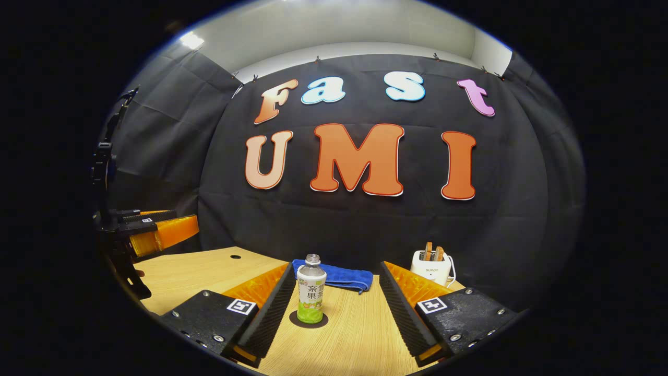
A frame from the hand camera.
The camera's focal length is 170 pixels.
Which of these is closer to the viewer: pixel x=366, y=111 or pixel x=319, y=98? It's pixel x=366, y=111.
How much distance separates the camera from pixel x=308, y=220 (cm)? It's about 63.5 cm away.
How far off is pixel x=353, y=150 from whoever took this picture (cm)? Close to 60.3 cm.
Guess how far pixel x=314, y=195 is from the lens. [cm] 63.8 cm or so.
If I'm looking through this camera, how far away is pixel x=253, y=184 (cm)? Approximately 72.8 cm.
the depth at pixel x=364, y=86 (cm)? The depth is 65.5 cm.
